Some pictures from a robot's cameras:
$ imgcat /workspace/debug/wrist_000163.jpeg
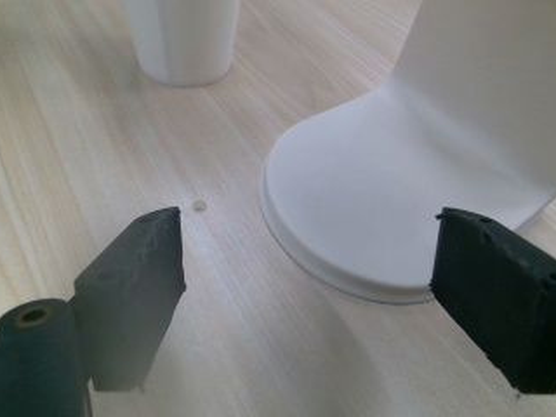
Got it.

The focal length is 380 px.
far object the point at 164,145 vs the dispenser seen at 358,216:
The point at 164,145
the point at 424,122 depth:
7.6 inches
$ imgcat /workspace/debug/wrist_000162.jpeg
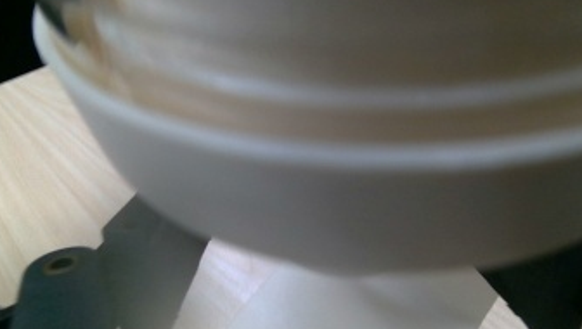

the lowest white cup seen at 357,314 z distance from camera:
7.6 inches
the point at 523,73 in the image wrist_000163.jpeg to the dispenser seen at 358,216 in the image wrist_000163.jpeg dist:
3.6 inches
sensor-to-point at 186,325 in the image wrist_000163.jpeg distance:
5.0 inches
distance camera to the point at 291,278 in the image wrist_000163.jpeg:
5.7 inches
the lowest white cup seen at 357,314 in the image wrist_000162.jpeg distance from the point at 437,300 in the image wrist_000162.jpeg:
1.6 inches
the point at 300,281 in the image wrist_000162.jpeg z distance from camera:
8.2 inches
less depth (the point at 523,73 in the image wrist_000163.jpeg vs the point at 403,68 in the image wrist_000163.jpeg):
The point at 523,73 in the image wrist_000163.jpeg
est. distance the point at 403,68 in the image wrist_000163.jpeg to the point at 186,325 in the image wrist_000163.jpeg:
6.6 inches
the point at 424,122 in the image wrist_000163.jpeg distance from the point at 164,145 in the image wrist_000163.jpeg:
5.2 inches
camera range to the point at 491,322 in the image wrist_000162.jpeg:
7.9 inches
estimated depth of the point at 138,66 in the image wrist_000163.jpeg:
8.6 inches
